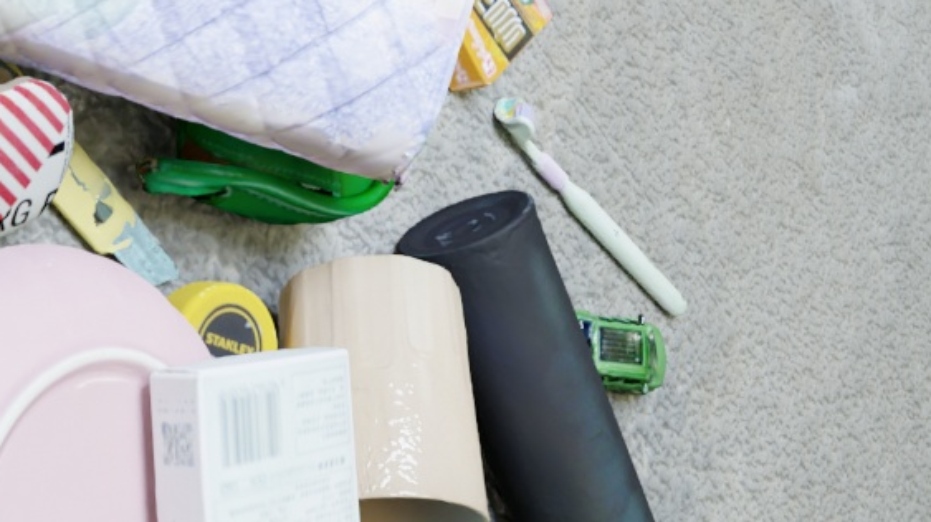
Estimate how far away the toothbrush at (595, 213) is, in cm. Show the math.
Edges: (499, 100), (676, 317)
Actual span across the line of sight ~ 15.5 cm
Span in pixels = sqrt((676 - 499)**2 + (317 - 100)**2) = 280 px
Focal length ~ 1520 px
Distance from the camera = focal length * actual span / span in pixels = 1520 * 15.5 / 280 = 84.1 cm
